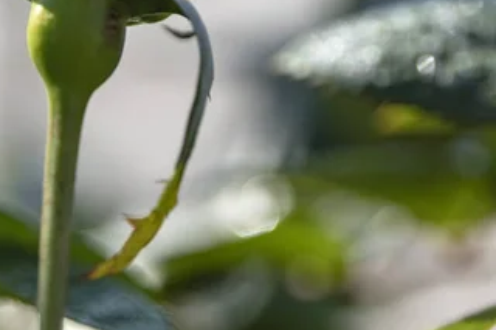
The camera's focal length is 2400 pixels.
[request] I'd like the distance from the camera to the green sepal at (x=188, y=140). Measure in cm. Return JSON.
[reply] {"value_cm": 28.8}
